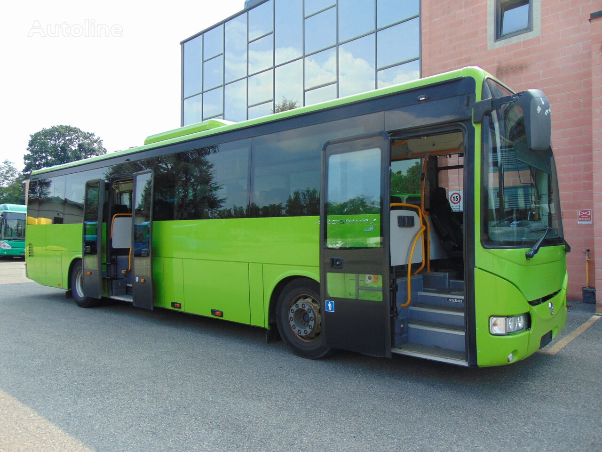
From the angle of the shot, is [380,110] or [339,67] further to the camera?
[339,67]

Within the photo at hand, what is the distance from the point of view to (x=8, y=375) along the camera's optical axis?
16.1 feet

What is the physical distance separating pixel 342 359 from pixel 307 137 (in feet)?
9.20

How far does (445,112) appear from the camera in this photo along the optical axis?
4.35 m

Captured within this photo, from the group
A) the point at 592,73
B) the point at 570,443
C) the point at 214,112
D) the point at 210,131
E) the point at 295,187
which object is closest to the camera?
the point at 570,443

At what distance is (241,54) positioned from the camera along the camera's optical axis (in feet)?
57.8

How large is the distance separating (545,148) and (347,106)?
2.18m

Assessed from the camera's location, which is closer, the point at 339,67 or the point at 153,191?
the point at 153,191

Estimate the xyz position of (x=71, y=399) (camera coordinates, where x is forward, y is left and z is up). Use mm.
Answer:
(4203, 2197, -1662)

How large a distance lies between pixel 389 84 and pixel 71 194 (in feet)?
29.2

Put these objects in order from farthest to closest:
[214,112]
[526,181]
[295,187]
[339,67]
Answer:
[214,112], [339,67], [295,187], [526,181]

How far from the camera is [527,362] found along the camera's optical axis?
5188mm

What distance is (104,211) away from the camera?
8922mm

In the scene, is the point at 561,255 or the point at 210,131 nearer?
the point at 561,255

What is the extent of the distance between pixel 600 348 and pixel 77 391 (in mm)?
6333

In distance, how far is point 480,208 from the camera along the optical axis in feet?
13.4

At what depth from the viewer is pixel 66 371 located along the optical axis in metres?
5.05

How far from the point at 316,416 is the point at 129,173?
20.8 feet

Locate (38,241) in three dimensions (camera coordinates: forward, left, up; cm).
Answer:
(1090, 651, -39)

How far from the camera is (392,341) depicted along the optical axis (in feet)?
15.0

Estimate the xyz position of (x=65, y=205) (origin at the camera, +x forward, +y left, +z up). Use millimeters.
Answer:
(9930, 5318, 473)

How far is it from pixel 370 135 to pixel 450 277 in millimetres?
1943

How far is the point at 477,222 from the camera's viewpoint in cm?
409
